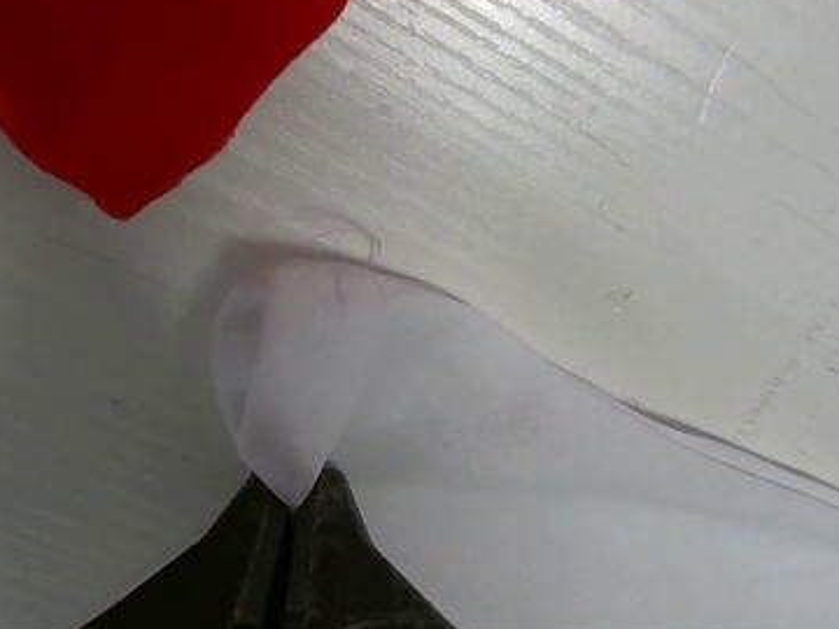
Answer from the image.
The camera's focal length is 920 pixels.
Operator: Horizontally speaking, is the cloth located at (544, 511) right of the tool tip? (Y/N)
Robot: Y
